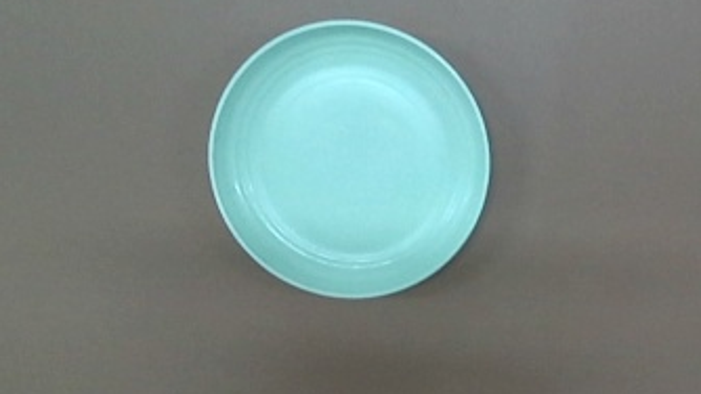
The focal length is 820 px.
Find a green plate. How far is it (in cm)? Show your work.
Position in the image: (349, 160)
Opposite edges: (208, 160), (490, 160)
Size in pixels = 490 - 208 = 282 px
True size ≈ 19.9 cm
Depth = focal length * true size / size in pixels = 820 * 19.9 / 282 = 57.9 cm
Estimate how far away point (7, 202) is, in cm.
59.8
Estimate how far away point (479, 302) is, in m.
0.631
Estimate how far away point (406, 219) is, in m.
0.608
